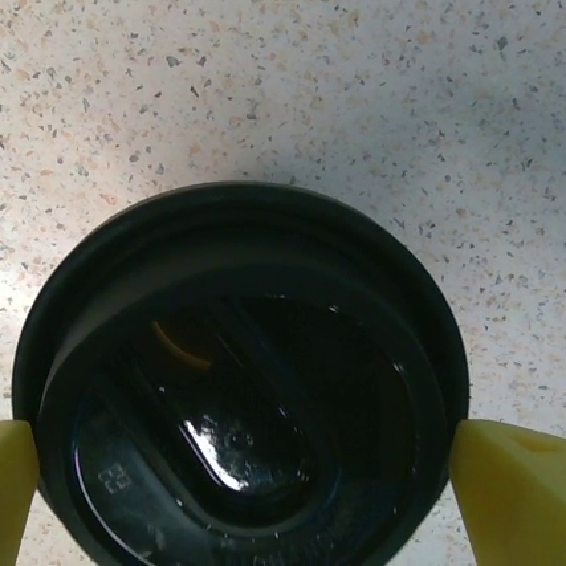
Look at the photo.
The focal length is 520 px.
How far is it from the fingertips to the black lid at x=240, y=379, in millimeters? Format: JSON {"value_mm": 12}
